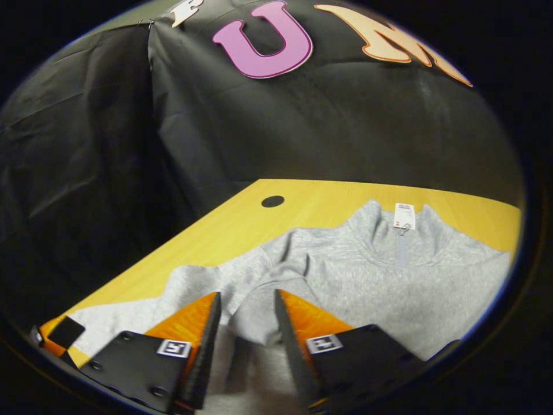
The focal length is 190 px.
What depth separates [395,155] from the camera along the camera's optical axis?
0.370 m

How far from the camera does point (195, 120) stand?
0.590 metres

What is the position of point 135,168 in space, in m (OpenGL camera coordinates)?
(-0.595, 0.200, -0.612)

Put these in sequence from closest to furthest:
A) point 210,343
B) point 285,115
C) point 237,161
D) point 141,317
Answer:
point 210,343 → point 141,317 → point 285,115 → point 237,161

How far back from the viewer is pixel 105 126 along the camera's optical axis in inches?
17.33

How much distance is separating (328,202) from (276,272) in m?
0.250

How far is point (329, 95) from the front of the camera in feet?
1.182

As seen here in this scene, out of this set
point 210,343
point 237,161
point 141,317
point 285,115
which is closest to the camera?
point 210,343

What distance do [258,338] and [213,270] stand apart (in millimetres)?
149

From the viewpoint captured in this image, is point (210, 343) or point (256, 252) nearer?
point (210, 343)

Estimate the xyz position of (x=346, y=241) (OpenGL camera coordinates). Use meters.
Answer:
(0.099, -0.051, -0.242)

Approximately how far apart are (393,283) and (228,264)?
0.733ft

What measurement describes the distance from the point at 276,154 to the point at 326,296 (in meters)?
0.479

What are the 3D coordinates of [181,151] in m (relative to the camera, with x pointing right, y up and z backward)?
(-0.388, 0.274, -0.673)

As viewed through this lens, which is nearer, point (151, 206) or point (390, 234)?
point (390, 234)

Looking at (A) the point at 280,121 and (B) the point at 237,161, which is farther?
(B) the point at 237,161

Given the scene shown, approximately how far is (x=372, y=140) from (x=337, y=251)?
33.0cm

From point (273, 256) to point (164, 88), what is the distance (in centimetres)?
84.0

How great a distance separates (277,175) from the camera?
23.44 inches

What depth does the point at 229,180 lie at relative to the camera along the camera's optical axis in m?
0.710

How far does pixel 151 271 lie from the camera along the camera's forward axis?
0.291 m

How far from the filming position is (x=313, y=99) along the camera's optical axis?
0.387 meters

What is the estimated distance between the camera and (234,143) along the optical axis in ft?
1.943
